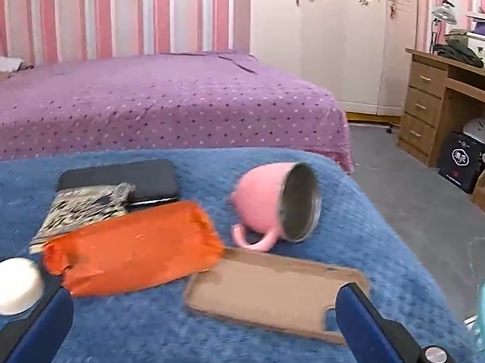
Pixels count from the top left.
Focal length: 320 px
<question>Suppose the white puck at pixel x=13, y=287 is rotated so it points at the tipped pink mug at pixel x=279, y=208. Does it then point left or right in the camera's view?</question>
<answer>right</answer>
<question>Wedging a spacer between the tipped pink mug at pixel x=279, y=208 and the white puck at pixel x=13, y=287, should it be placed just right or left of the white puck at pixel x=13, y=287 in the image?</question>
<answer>right</answer>
